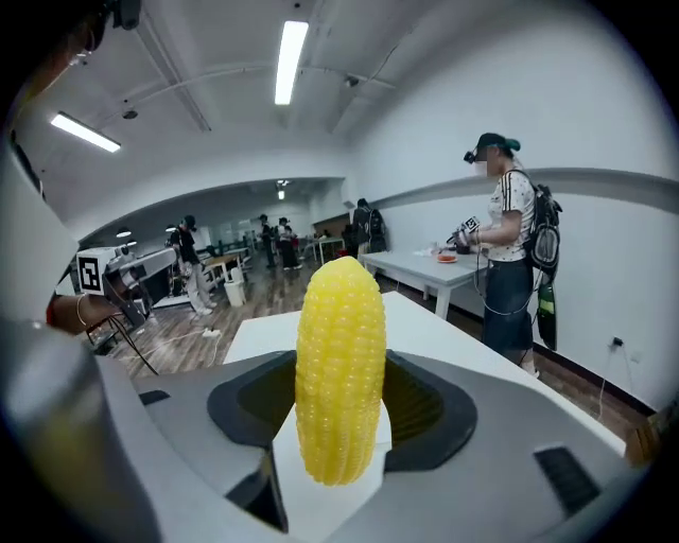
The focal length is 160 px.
Query: In three-dimensional space, how far apart are the point at x=415, y=287 and the point at x=415, y=298?
(A) 0.9 ft (B) 0.3 ft (C) 0.6 ft (D) 0.4 ft
Result: A
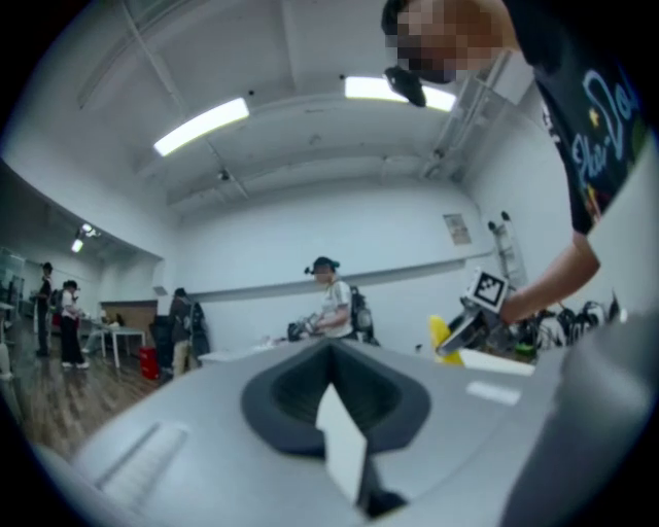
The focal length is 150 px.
Query: In three-dimensional space, how far apart are the point at x=385, y=205 and the point at x=205, y=226?
(A) 10.4 ft (B) 14.6 ft
Result: A
